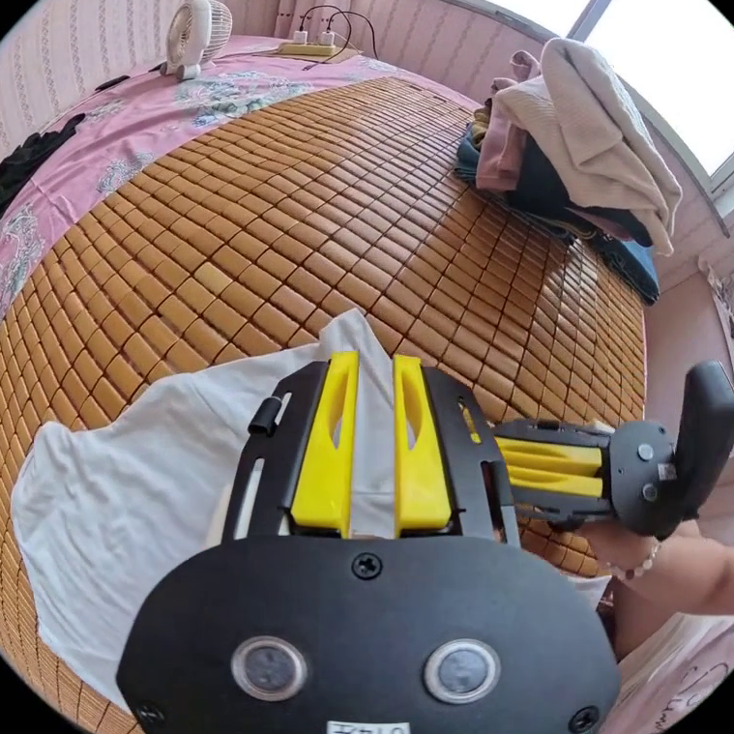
Between pixel (375, 155) and pixel (229, 298), the object deeper in the scene is pixel (375, 155).
Going straight from pixel (513, 234) to pixel (375, 155) covers 287 mm.
Pixel (513, 234) is farther from the camera than pixel (556, 346) by 64 mm.
